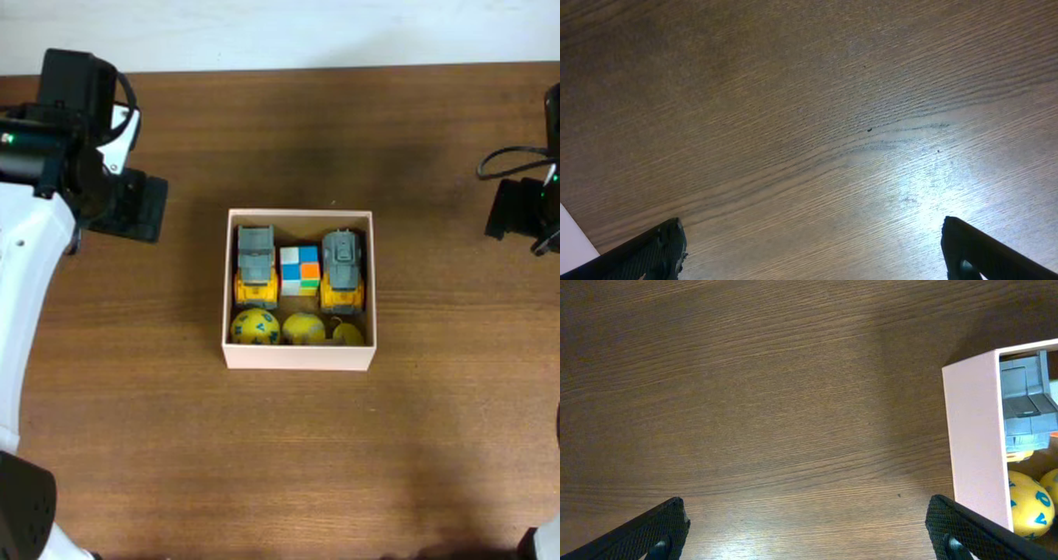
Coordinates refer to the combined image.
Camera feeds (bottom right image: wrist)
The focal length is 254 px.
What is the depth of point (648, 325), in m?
0.335
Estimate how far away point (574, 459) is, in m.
0.371
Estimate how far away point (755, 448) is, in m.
0.325
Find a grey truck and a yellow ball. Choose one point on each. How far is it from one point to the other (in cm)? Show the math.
Grey truck: at (1027, 403), depth ≈ 20.7 cm
Yellow ball: at (1027, 506), depth ≈ 22.6 cm
Difference in the image plane ≈ 9.2 cm
Depth difference = 22.6 - 20.7 = 1.9 cm
Distance = √(difference in the image plane² + depth difference²) = √(9.2² + 1.9²) = 9.4 cm
